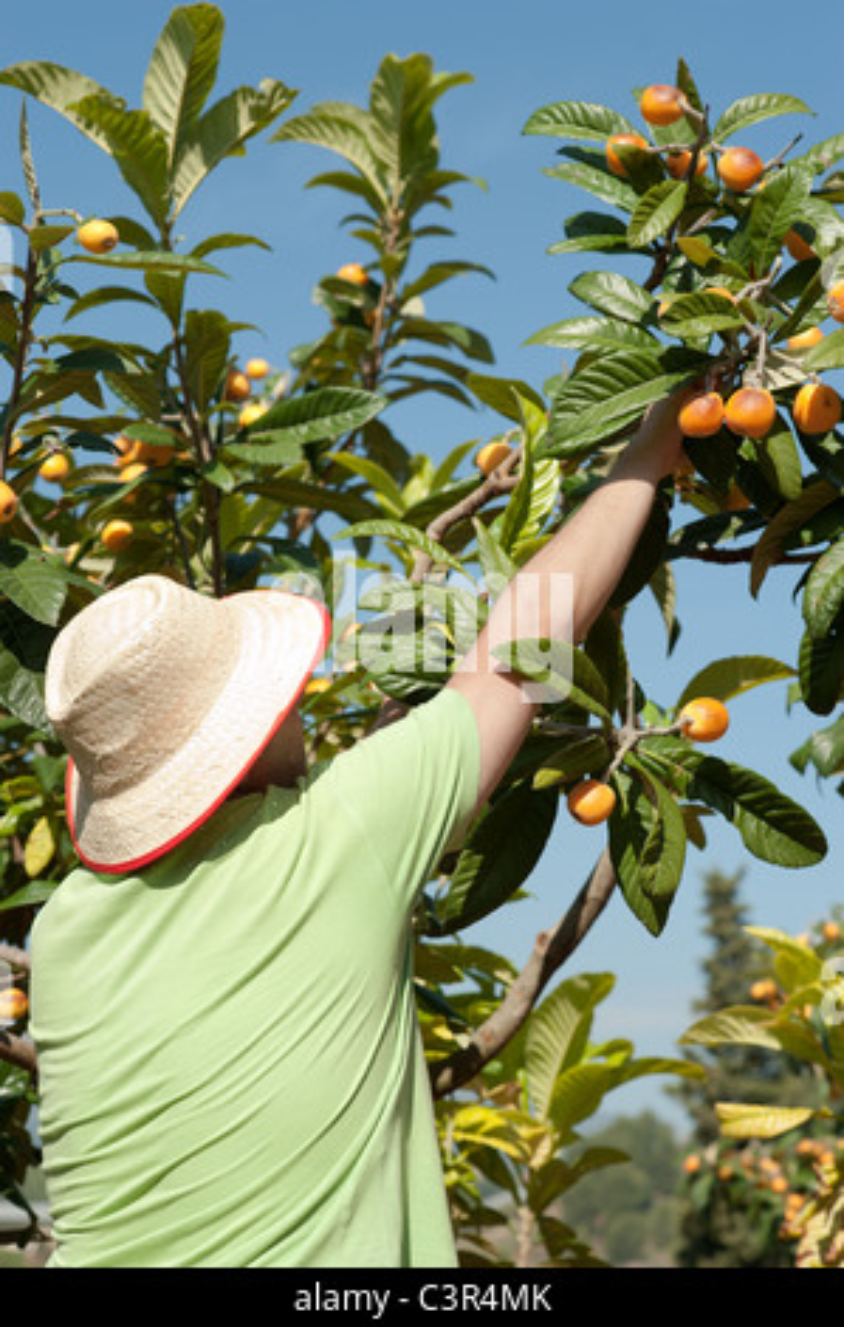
The estimated depth of the man from the camera is 2.35 m.
Pixel (100, 1020) appears at a camera distance of 2.39 m.
The estimated distance from the hat brim near (215, 743) to the man near (269, 919) is 0.20 m.
Straight-line distance, pixel (249, 1040) to pixel (71, 1068): 0.21 m.
The estimated depth of the hat brim from the camera is 2.43 m.
From the viewpoint of this photo, pixel (71, 1068) is 2.41 m away.
